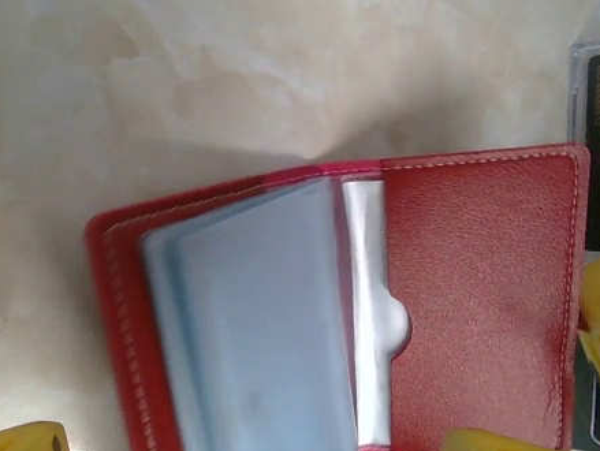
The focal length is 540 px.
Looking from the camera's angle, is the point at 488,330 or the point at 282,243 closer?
the point at 282,243

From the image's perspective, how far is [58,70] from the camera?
117 millimetres

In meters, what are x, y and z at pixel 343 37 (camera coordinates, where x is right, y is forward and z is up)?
(0.013, 0.165, 0.056)

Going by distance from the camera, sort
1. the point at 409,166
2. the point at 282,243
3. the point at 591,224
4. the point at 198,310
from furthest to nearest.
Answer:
the point at 591,224
the point at 409,166
the point at 282,243
the point at 198,310

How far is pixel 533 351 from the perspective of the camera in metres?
0.169

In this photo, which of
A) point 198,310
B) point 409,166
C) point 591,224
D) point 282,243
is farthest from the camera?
point 591,224

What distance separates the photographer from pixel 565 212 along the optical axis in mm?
159

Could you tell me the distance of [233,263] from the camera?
0.121 metres

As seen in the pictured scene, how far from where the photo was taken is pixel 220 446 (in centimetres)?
11.9

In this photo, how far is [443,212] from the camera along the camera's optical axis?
0.531ft

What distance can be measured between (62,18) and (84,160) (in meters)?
0.031

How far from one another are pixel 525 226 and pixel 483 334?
0.035 m

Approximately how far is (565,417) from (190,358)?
0.128 meters

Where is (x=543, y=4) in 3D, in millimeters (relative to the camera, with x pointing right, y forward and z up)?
(95, 223, 86)

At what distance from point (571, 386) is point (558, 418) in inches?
0.46

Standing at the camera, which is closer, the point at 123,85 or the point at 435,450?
the point at 123,85

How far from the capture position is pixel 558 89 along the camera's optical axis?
0.237m

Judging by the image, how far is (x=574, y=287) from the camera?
0.164 m

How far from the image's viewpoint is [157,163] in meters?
0.134

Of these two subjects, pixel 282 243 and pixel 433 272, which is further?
pixel 433 272

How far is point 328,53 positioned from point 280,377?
0.094 meters

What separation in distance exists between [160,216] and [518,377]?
124 mm

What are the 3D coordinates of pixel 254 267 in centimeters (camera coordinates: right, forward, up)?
(-1.1, 12.7, -1.0)
